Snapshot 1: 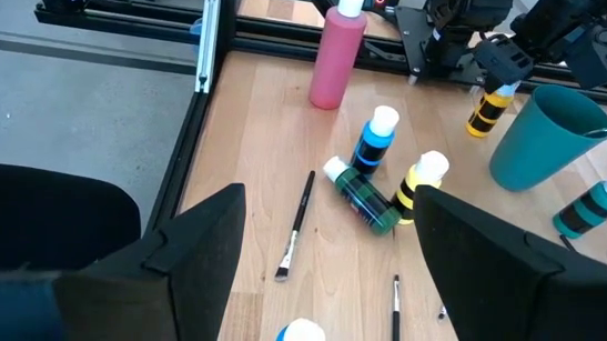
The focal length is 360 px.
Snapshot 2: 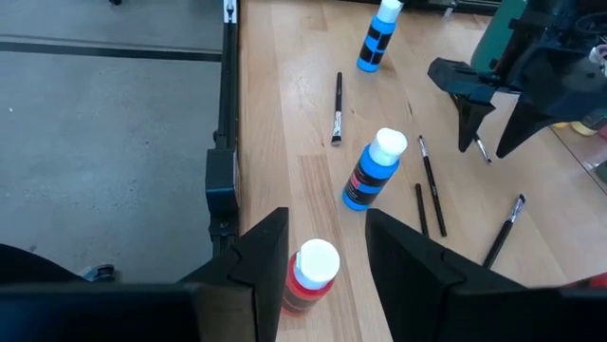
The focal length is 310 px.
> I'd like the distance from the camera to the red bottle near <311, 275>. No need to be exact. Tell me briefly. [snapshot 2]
0.18 metres or so.
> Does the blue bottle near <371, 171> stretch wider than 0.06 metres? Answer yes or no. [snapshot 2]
No
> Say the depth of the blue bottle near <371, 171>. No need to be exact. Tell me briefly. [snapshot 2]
It's about 0.28 metres away.
